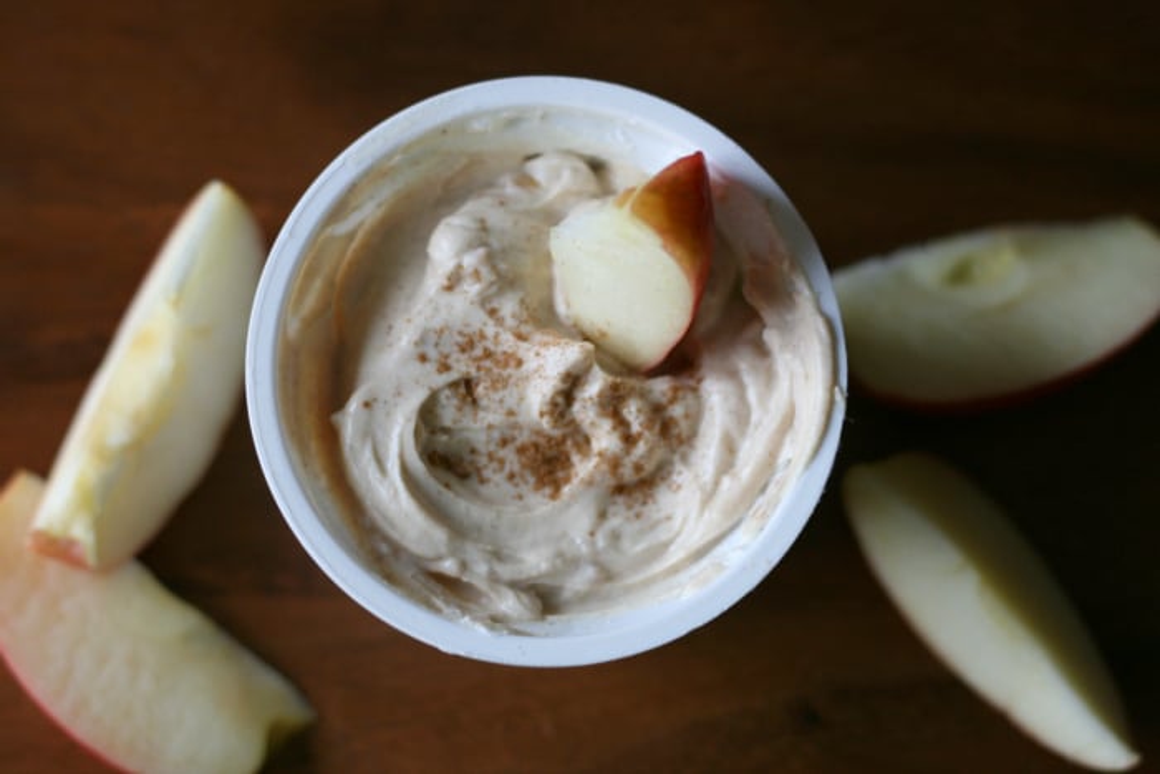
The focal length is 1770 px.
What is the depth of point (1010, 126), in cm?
34.4
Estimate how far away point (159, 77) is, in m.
0.34
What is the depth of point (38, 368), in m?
0.34
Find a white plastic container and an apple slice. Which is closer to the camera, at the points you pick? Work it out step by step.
White plastic container: pixel (330, 529), depth ≈ 27.6 cm
Apple slice: pixel (158, 391), depth ≈ 32.7 cm
Depths: 27.6 < 32.7
Closer to the camera: white plastic container
